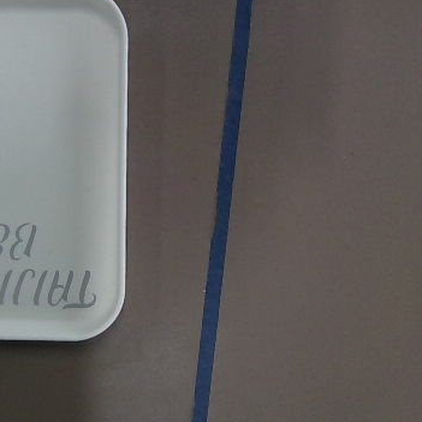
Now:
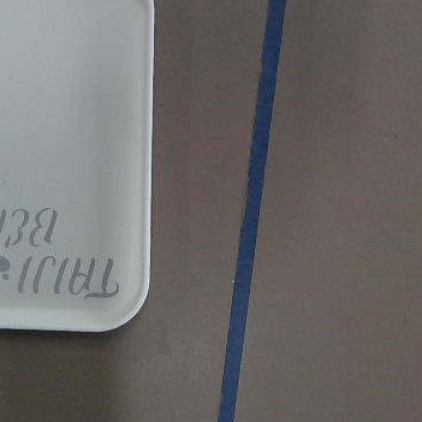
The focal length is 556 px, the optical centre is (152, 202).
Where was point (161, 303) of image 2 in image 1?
[136, 313]
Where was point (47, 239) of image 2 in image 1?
[27, 253]
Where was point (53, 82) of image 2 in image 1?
[33, 104]
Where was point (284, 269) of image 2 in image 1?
[252, 279]
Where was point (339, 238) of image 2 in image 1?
[302, 249]
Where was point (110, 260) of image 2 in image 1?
[87, 272]
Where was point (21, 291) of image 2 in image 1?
[1, 303]
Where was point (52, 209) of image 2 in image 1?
[31, 224]
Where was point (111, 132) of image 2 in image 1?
[87, 151]
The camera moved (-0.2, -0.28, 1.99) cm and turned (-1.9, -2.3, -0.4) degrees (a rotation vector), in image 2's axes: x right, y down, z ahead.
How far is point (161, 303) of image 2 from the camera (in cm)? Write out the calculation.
In image 1: (136, 313)
Lens distortion: small
Corrected for the turn = (136, 313) rotated by (1.9, 2.3, 0.4) degrees = (158, 294)
Parallax in y = 294 − 303 = -9 px, too small to triangulate
Depth ≈ 34.8 cm
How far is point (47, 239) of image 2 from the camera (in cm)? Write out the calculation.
In image 1: (27, 253)
Lens distortion: small
Corrected for the turn = (27, 253) rotated by (1.9, 2.3, 0.4) degrees = (50, 233)
Parallax in y = 233 − 239 = -6 px, too small to triangulate
Depth ≈ 34.7 cm
